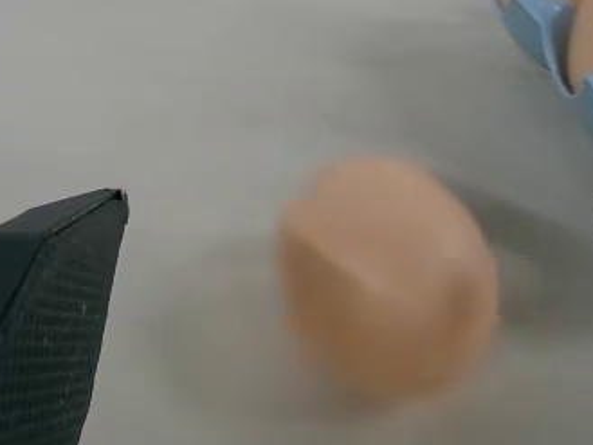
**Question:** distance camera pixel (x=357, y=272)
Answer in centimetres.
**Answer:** 13.1 centimetres

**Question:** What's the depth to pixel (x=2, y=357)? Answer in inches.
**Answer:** 2.6 inches

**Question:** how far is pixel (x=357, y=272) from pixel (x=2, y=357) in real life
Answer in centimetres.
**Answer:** 7.5 centimetres

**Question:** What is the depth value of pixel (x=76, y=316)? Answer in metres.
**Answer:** 0.084 metres

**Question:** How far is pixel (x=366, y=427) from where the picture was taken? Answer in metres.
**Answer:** 0.135 metres

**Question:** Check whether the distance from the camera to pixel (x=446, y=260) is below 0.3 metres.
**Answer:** yes

